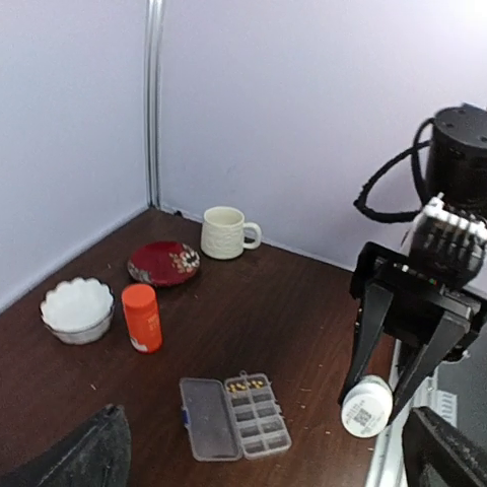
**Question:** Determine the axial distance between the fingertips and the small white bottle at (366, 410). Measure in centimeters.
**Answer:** 5.3

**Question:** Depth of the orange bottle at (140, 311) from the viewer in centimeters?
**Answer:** 47.0

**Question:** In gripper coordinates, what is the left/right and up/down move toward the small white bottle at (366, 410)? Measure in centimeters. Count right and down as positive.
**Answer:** 5.3, 5.7

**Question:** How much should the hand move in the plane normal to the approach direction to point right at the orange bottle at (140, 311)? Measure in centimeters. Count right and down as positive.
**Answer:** -18.4, 18.4

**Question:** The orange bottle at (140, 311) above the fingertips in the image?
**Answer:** yes

